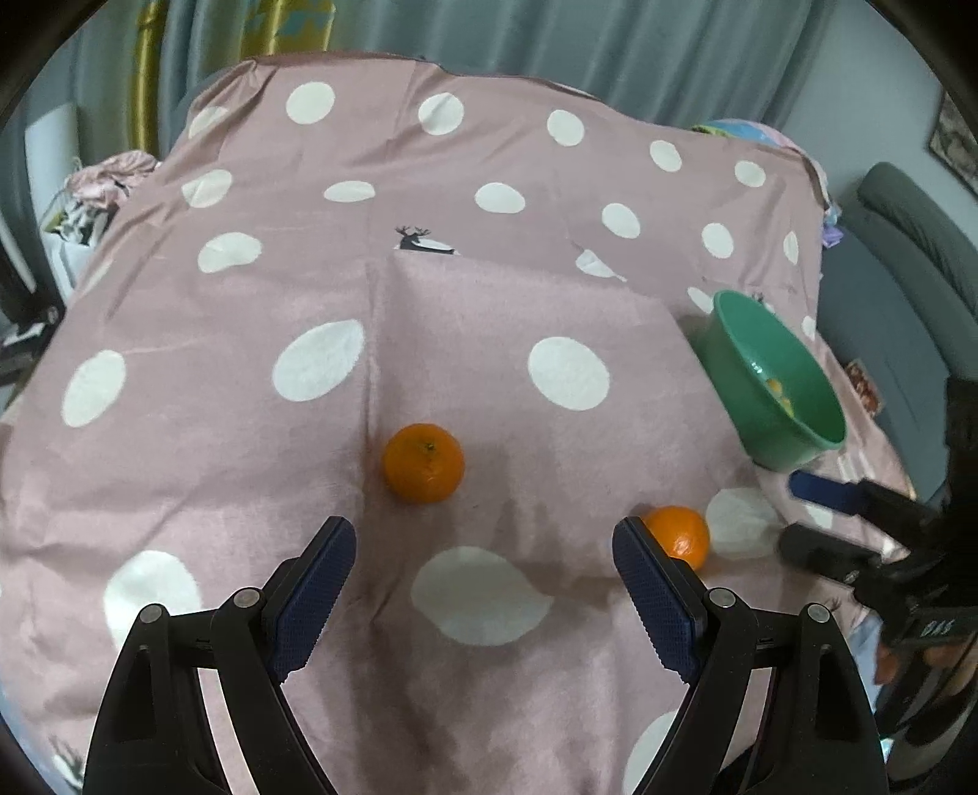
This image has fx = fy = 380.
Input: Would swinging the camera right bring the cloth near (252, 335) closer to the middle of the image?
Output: No.
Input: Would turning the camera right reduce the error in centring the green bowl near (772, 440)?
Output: Yes.
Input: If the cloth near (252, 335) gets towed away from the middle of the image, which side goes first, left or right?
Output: Left.
